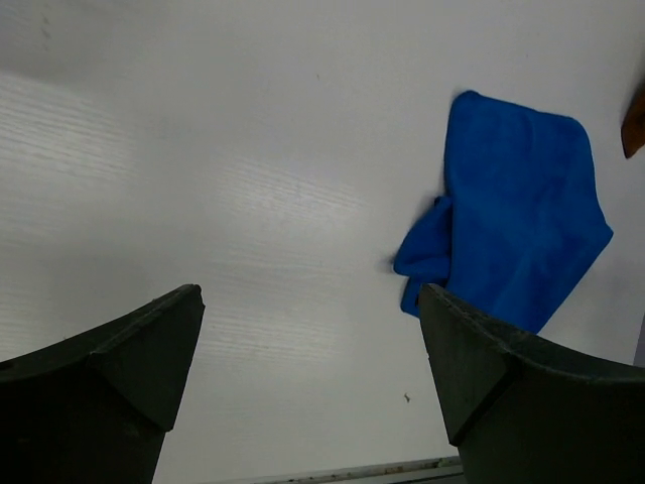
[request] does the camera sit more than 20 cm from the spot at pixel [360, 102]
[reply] yes
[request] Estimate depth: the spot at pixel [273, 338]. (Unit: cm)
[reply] 32.4 cm
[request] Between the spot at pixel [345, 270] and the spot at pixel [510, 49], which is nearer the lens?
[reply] the spot at pixel [345, 270]
